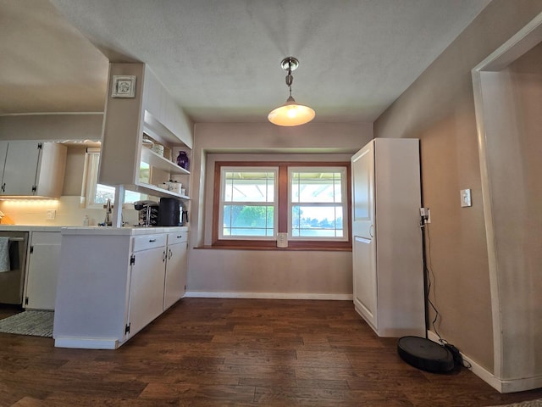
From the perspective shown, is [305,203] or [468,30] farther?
[305,203]

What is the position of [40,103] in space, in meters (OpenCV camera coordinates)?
(-2.92, -1.27, 2.96)

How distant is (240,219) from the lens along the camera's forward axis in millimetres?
3676

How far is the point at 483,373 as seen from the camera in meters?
1.53

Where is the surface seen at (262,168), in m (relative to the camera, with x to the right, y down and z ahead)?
(-0.14, -0.56, 3.72)

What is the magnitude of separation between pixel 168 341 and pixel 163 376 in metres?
0.48

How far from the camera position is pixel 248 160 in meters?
3.73

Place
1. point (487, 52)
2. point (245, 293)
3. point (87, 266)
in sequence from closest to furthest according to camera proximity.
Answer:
1. point (487, 52)
2. point (87, 266)
3. point (245, 293)

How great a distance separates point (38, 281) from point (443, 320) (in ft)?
13.2

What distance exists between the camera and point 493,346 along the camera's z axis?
148cm

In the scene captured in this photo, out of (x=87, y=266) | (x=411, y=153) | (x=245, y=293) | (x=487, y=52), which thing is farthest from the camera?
(x=245, y=293)

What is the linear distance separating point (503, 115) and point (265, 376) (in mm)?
2303

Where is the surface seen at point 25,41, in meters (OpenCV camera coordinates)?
(-2.08, -1.37, 1.98)

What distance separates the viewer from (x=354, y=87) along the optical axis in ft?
8.29

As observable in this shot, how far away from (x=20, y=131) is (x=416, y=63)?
193 inches

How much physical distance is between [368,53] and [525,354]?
2.38m

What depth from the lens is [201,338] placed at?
2.04 metres

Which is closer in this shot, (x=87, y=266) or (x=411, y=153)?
(x=87, y=266)

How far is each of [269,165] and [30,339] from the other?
10.4 ft

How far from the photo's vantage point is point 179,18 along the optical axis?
168 cm

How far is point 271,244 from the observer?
3559 mm

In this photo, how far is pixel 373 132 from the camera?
3348mm

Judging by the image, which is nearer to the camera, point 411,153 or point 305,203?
point 411,153
